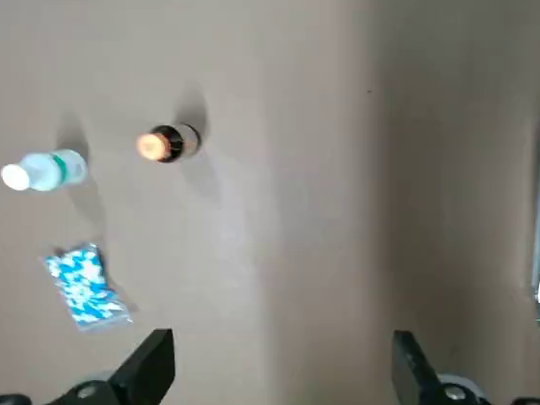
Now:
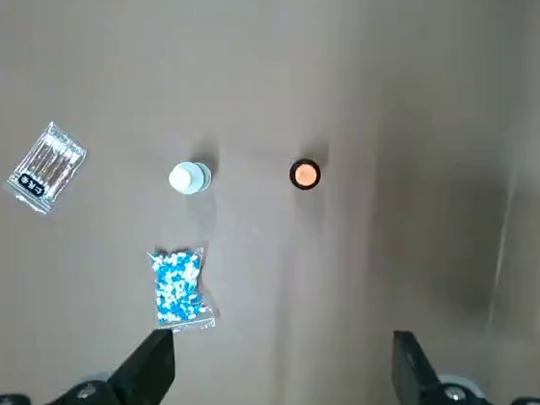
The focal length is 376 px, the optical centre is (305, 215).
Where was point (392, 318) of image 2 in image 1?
[325, 290]
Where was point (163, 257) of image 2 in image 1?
[58, 259]
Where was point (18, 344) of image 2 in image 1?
out of view
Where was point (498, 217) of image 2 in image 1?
[434, 151]
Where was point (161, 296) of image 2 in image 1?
[70, 298]
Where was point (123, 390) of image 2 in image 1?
on the gripper
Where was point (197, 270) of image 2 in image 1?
[97, 267]
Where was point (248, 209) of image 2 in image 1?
[133, 192]
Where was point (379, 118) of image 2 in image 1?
[256, 53]
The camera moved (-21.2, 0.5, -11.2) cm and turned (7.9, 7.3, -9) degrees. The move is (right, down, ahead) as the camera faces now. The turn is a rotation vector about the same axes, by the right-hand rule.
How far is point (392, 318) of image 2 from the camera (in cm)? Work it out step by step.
Match in image 1: (325, 290)
Lens distortion: small
Corrected for the turn = (325, 290) rotated by (-7.9, -7.3, 9) degrees = (260, 344)
Disparity in x = 260 − 392 = -132 px
Pixels from centre = 260 − 305 = -45 px
Depth = (focal length × move right − pixels from centre × move ahead) / disparity = (376 × (-21.2) − (-45) × (-11.2)) / (-132) = (-7971.2 − 504) / (-132) = -8475.2 / (-132) = 64.2 cm
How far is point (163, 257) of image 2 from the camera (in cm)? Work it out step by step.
Match in image 1: (58, 259)
Lens distortion: small
Corrected for the turn = (58, 259) rotated by (-7.9, -7.3, 9) degrees = (-32, 271)
Disparity in x = -32 − 163 = -195 px
Pixels from centre = -32 − 305 = -337 px
Depth = (focal length × move right − pixels from centre × move ahead) / disparity = (376 × (-21.2) − (-337) × (-11.2)) / (-195) = (-7971.2 − 3774.4) / (-195) = -11745.6 / (-195) = 60.2 cm
